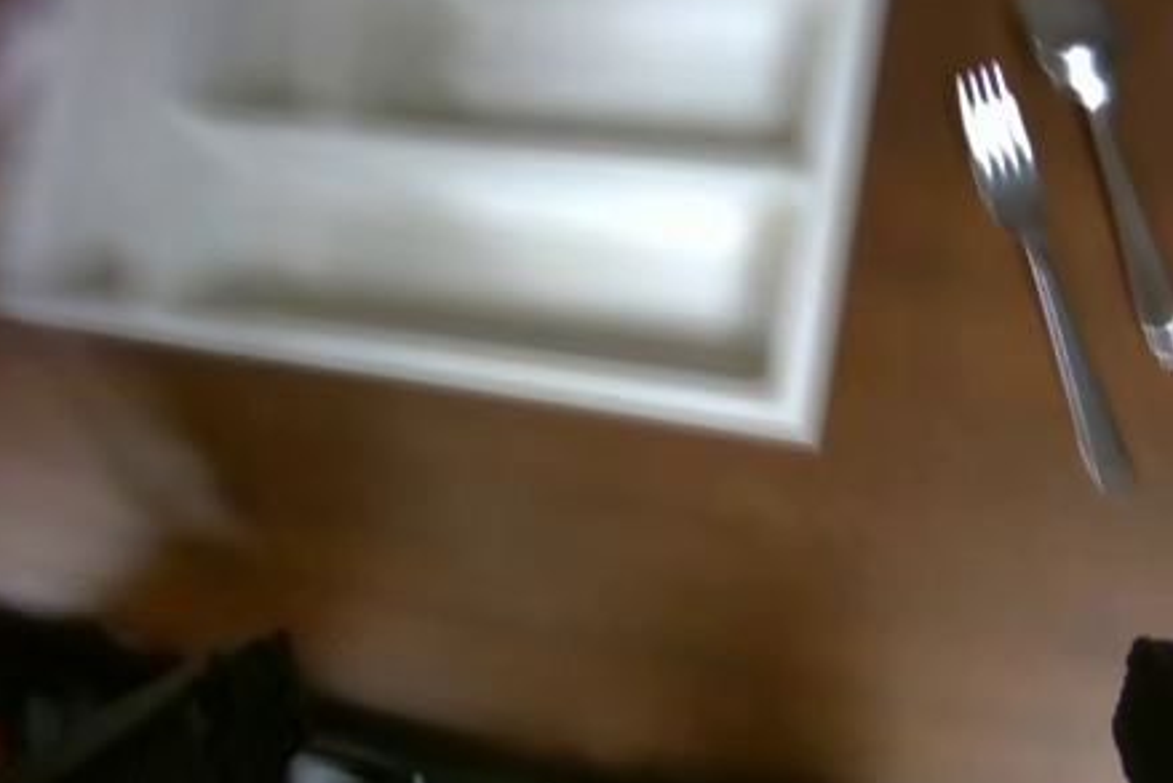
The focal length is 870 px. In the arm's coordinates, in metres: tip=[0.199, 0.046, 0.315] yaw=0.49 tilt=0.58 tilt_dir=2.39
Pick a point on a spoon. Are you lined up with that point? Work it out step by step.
Spoon: pixel (1064, 6)
Where the gripper would land: (843, 514)
Error right in the picture ≈ 0.106 m
Error up in the picture ≈ 0.238 m
Picture right, in the arm's axes = (cos(yaw), sin(yaw)) = (cos(0.49), sin(0.49)) = (0.882, 0.471)
Picture up, in the arm's axes = (-sin(yaw), cos(yaw)) = (-0.471, 0.882)
Move = error right · picture right + error up · picture up = 0.106 · (0.882, 0.471) + 0.238 · (-0.471, 0.882) = (-0.019, 0.260) m
Target = tip + move = (0.199, 0.046) + (-0.019, 0.260) = (0.180, 0.306) m
Length of the move = √((-0.019)² + 0.260²) = 0.261 m
Lined up (within 0.02 m)? 0.261 ≥ 0.02, so no
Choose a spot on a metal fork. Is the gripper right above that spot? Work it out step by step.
Metal fork: pixel (1006, 169)
Where the gripper would land: (843, 514)
Error right in the picture ≈ 0.078 m
Error up in the picture ≈ 0.160 m
Picture right, in the arm's axes = (cos(yaw), sin(yaw)) = (cos(0.49), sin(0.49)) = (0.882, 0.471)
Picture up, in the arm's axes = (-sin(yaw), cos(yaw)) = (-0.471, 0.882)
Move = error right · picture right + error up · picture up = 0.078 · (0.882, 0.471) + 0.160 · (-0.471, 0.882) = (-0.007, 0.178) m
Target = tip + move = (0.199, 0.046) + (-0.007, 0.178) = (0.192, 0.224) m
Length of the move = √((-0.007)² + 0.178²) = 0.178 m
Lined up (within 0.02 m)? 0.178 ≥ 0.02, so no
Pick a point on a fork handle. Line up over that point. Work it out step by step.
Fork handle: pixel (1088, 404)
Where the gripper would land: (843, 514)
Error right in the picture ≈ 0.111 m
Error up in the picture ≈ 0.051 m
Picture right, in the arm's axes = (cos(yaw), sin(yaw)) = (cos(0.49), sin(0.49)) = (0.882, 0.471)
Picture up, in the arm's axes = (-sin(yaw), cos(yaw)) = (-0.471, 0.882)
Move = error right · picture right + error up · picture up = 0.111 · (0.882, 0.471) + 0.051 · (-0.471, 0.882) = (0.074, 0.097) m
Target = tip + move = (0.199, 0.046) + (0.074, 0.097) = (0.273, 0.143) m
Length of the move = √(0.074² + 0.097²) = 0.122 m
Already lined up (within 0.02 m)? 0.122 ≥ 0.02, so no
